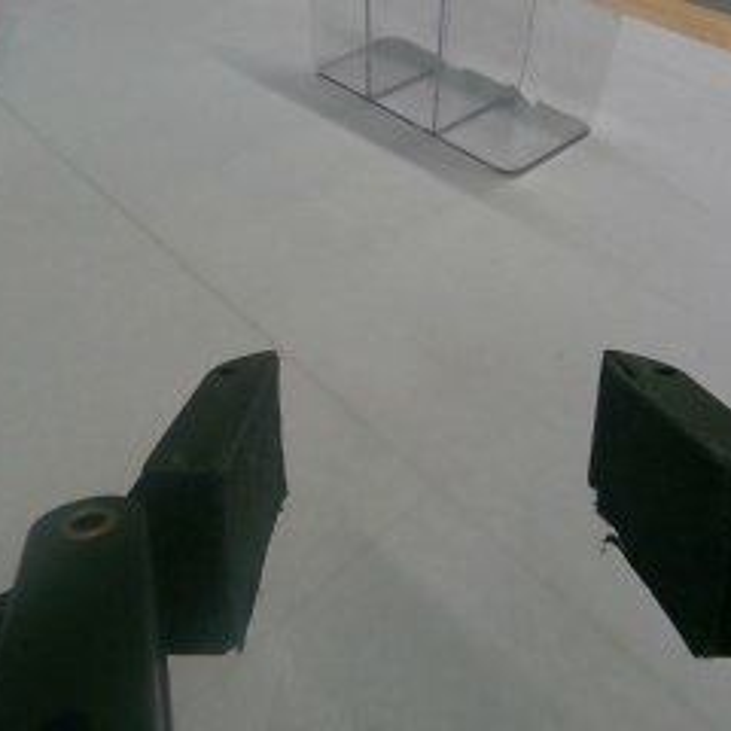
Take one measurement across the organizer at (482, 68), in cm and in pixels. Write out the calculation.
Physical size: about 11.5 cm
Opposite edges: (345, 86), (601, 86)
Size in pixels = 601 - 345 = 256 px
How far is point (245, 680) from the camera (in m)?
0.145
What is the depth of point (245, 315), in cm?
21.8
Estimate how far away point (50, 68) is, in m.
0.339
